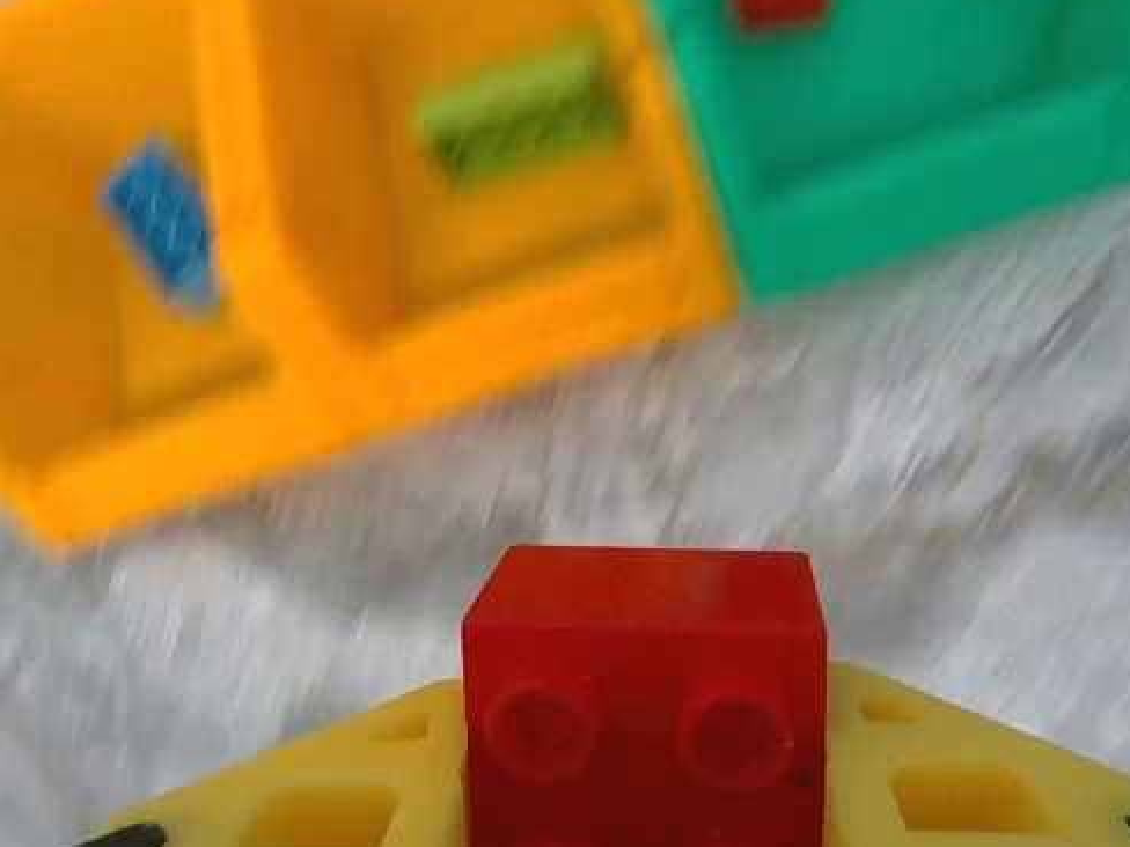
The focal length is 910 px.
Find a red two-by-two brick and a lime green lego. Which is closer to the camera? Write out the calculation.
Red two-by-two brick: at (644, 686), depth ≈ 7.2 cm
Lime green lego: at (512, 119), depth ≈ 29.5 cm
Depths: 7.2 < 29.5
Closer: red two-by-two brick
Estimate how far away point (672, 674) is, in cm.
7.1
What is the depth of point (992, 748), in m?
0.072
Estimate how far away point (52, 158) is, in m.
0.340
